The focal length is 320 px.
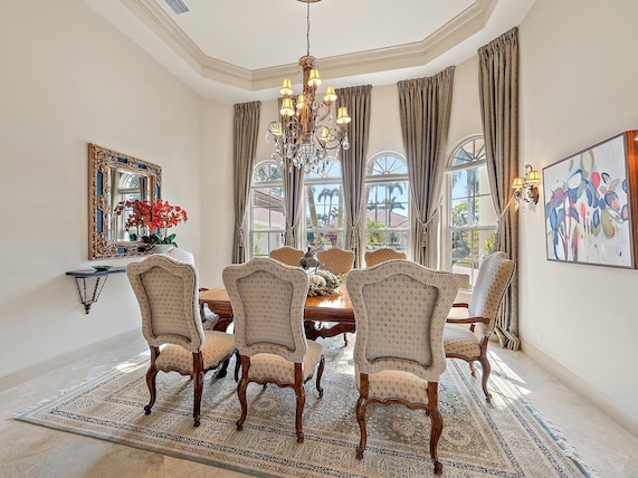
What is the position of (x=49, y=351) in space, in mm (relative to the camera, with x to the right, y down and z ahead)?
(-2586, 1076, 2896)

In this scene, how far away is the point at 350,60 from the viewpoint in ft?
15.4

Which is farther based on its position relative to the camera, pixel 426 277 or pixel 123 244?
pixel 123 244

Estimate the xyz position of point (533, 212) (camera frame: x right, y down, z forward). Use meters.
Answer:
(2.28, -0.28, 3.49)

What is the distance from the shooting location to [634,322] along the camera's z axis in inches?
87.3

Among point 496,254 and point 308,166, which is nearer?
point 496,254

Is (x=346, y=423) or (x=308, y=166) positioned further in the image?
(x=308, y=166)

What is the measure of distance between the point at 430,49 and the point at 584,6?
198 centimetres

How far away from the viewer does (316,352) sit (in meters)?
2.27

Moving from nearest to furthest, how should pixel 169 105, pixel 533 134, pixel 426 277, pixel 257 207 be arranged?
1. pixel 426 277
2. pixel 533 134
3. pixel 169 105
4. pixel 257 207

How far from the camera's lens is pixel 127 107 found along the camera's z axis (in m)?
3.83

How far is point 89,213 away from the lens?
3.29 meters

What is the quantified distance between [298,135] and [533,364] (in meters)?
3.32

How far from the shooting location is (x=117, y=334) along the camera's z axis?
3660 mm

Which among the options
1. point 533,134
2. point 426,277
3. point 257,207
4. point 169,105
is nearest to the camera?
point 426,277

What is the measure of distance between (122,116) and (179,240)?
73.9 inches

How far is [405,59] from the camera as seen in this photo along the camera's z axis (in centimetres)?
455

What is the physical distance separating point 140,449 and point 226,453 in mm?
533

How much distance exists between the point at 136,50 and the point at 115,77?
60 centimetres

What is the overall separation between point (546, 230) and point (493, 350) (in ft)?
4.78

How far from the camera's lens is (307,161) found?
333 centimetres

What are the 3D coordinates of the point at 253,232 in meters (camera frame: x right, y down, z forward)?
(-1.21, -0.11, 5.69)

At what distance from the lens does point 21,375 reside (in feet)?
8.66
